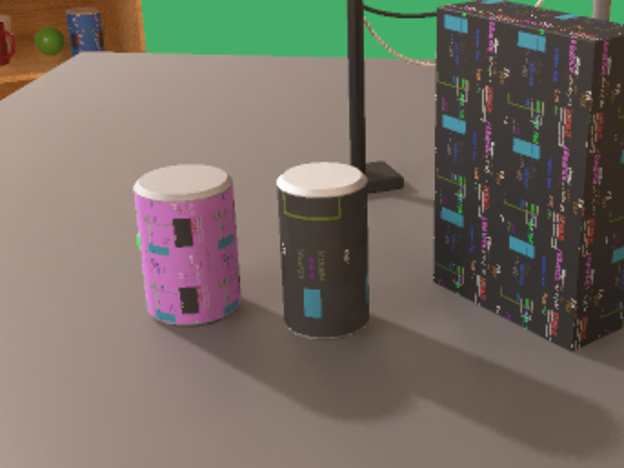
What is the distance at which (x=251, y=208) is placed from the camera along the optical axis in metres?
1.03

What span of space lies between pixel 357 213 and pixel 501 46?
0.519 ft

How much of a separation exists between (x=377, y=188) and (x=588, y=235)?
1.227 ft

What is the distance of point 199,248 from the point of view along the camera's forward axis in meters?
0.78

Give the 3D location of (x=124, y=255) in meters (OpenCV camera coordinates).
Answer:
(-0.167, 0.020, 0.936)

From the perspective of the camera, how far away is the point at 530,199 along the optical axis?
73.8 centimetres

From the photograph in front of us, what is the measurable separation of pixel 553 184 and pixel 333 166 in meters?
0.17

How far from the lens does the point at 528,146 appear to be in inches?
28.59

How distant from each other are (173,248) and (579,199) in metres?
0.30

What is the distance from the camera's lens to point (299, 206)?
0.73m

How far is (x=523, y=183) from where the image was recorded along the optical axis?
0.74 meters

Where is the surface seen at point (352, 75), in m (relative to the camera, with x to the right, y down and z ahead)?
(0.040, -0.159, 1.029)

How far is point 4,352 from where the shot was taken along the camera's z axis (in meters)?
0.78

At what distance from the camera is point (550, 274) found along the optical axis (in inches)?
29.14
